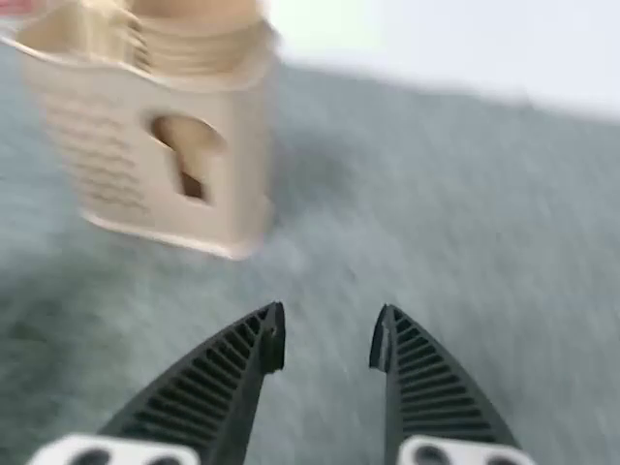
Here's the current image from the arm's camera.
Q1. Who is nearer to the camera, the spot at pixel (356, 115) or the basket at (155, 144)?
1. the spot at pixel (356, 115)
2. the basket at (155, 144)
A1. 2

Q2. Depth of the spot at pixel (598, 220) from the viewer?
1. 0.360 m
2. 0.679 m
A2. 1

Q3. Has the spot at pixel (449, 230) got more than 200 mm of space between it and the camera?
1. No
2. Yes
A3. 2

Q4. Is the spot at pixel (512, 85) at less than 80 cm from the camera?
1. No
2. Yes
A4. 2

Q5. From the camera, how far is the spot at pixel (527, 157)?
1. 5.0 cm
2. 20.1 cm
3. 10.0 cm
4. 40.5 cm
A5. 4

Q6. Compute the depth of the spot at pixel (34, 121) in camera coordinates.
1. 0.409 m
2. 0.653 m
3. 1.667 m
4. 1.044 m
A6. 1

